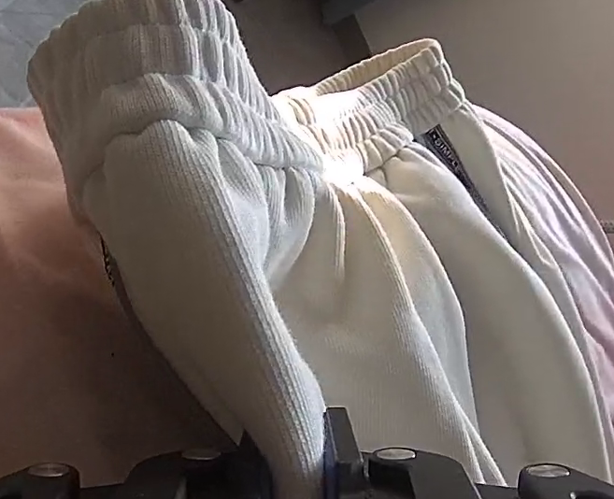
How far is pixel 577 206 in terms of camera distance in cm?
65.2

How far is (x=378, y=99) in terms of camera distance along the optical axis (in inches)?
14.95

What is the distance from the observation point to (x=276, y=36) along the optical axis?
1.685 m

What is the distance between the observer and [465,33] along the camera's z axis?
1767 mm

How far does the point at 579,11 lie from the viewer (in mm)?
1616

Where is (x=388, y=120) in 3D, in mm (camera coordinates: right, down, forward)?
(44, -71, 376)

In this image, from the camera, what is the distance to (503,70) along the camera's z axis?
1.733 m

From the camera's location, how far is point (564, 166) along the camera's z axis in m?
1.691

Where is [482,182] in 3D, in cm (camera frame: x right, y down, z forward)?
(10.9, -4.2, 42.4)

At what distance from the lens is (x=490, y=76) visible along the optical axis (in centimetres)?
175.3

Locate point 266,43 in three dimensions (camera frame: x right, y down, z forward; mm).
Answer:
(-97, -501, 1646)

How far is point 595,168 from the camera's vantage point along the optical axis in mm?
1654
